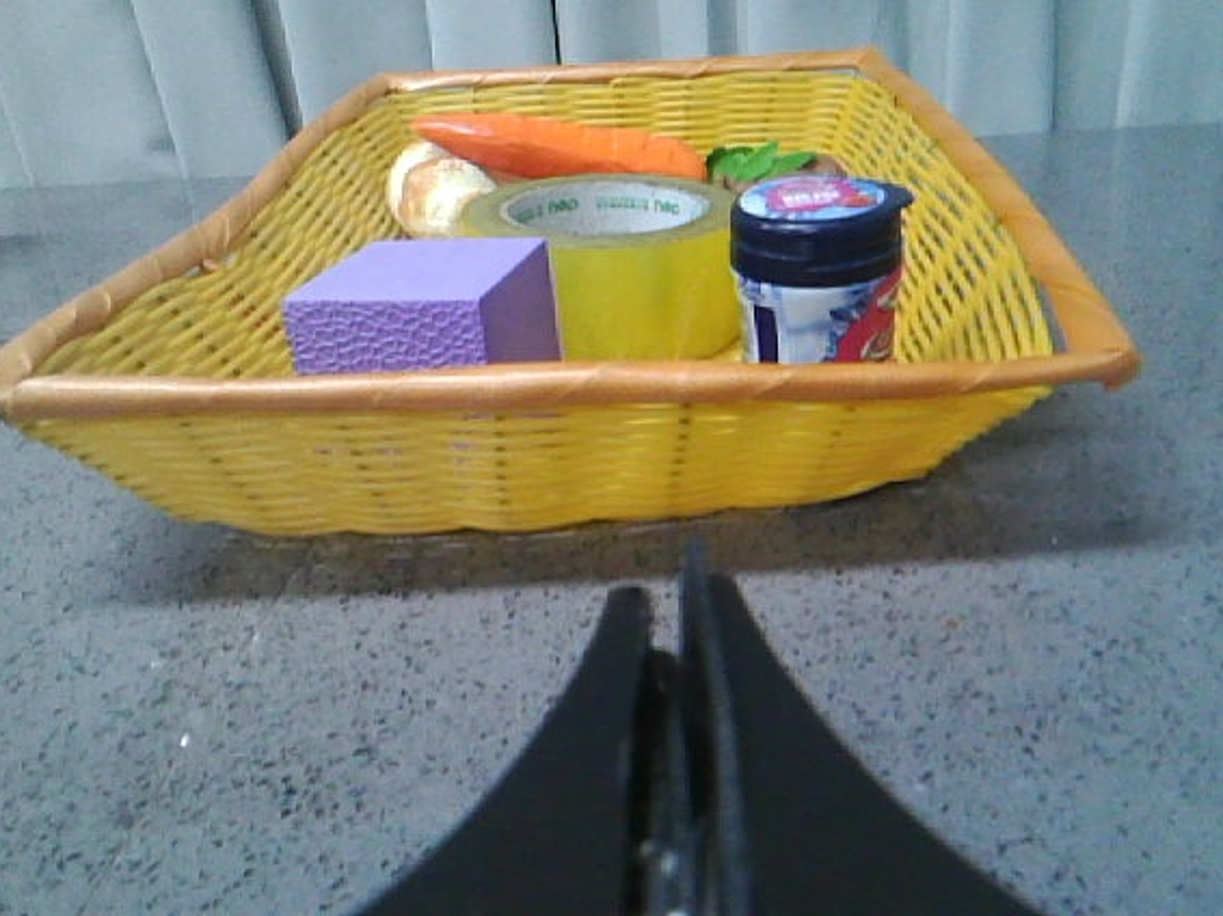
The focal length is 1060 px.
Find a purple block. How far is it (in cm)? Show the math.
Pixel: (409, 301)
Edges: (283, 313), (551, 294)
Size in pixels = √((551 - 283)² + (313 - 294)²) = 269 px
Physical size ≈ 7.9 cm
Depth = focal length × physical size / size in pixels = 1060 × 7.9 / 269 = 31.1 cm
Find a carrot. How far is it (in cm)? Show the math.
Pixel: (515, 143)
Edges: (416, 133), (706, 167)
Size in pixels = √((706 - 416)² + (167 - 133)²) = 292 px
Physical size ≈ 14.0 cm
Depth = focal length × physical size / size in pixels = 1060 × 14.0 / 292 = 50.8 cm
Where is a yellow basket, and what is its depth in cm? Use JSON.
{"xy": [578, 450], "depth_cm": 26.5}
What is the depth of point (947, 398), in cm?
25.5
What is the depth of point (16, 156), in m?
0.777
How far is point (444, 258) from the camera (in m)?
0.323
